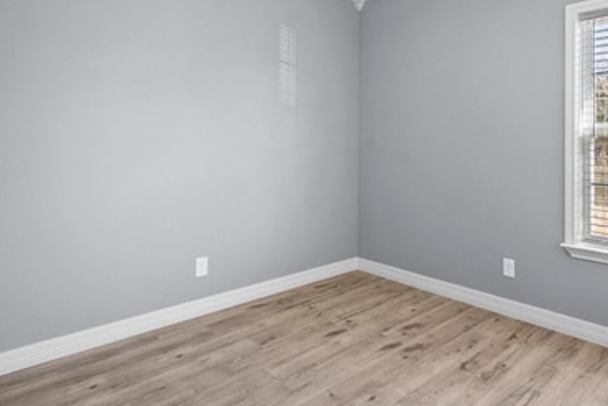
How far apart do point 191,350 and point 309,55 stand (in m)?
2.33

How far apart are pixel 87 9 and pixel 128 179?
1030 millimetres

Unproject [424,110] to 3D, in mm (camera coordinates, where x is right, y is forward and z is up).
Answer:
(973, 3455, 739)

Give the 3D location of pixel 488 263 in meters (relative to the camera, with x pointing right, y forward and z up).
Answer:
(1.32, 3.16, -0.42)

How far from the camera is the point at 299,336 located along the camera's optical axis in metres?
2.94

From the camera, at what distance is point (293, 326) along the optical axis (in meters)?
3.08

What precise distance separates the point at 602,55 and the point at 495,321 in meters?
1.83

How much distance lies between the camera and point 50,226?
2.72 meters

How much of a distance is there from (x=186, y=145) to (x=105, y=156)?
0.49m

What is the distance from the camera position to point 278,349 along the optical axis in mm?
2790

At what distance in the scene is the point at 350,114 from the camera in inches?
157

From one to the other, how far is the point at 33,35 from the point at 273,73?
5.05 feet

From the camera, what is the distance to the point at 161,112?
300 centimetres

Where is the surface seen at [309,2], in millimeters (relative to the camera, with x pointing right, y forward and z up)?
(57, 3604, 1675)

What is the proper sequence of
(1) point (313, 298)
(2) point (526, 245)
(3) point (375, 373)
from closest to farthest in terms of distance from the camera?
1. (3) point (375, 373)
2. (2) point (526, 245)
3. (1) point (313, 298)

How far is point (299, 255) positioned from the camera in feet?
12.6

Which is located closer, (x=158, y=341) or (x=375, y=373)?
(x=375, y=373)

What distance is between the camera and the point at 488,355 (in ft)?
8.45

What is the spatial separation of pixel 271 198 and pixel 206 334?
1084mm

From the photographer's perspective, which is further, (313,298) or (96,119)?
(313,298)

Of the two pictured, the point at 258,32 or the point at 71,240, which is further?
the point at 258,32

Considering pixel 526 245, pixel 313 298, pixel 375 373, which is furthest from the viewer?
pixel 313 298

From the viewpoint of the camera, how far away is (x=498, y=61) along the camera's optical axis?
9.52 ft
